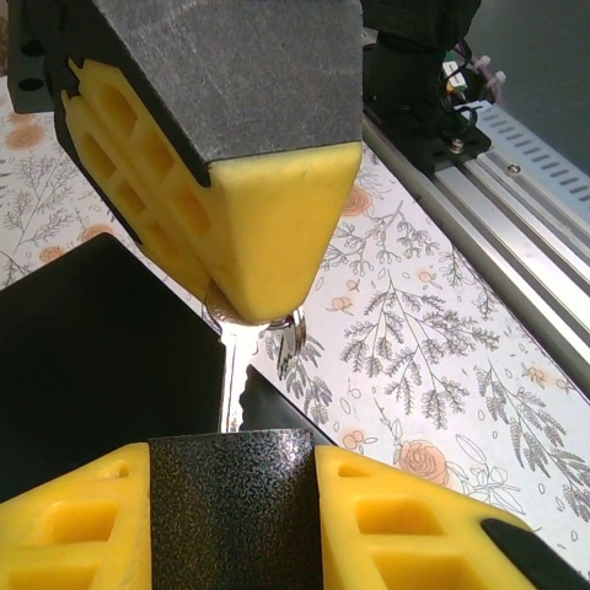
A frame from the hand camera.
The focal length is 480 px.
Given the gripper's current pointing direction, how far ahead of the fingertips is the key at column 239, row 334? It's 0.02 m.
